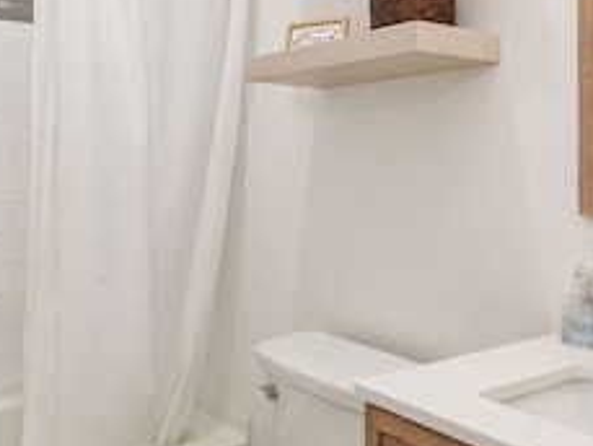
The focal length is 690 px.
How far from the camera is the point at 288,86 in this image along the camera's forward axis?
70.9 inches

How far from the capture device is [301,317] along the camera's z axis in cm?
180

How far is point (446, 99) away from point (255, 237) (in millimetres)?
753

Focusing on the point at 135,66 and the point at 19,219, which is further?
the point at 19,219

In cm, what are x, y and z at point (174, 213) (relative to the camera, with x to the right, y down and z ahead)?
(-33, -3, 182)

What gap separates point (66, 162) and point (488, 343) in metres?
1.01

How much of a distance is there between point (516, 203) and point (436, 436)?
1.86ft

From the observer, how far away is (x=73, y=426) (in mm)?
1667

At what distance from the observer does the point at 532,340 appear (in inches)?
48.0

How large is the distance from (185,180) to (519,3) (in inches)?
37.0

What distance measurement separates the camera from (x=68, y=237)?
1.62 meters

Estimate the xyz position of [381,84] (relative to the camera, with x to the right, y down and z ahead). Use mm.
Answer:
(188, -317, 1555)

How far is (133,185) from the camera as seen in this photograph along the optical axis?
169 centimetres

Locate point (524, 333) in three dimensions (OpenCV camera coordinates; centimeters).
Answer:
(41, 19, 130)

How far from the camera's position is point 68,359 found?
1.65 m

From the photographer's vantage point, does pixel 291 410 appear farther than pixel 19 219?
No

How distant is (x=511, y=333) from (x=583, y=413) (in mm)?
260

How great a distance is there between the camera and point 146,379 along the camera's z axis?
5.75 feet

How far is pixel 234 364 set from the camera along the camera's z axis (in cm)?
204

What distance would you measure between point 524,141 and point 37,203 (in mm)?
1096
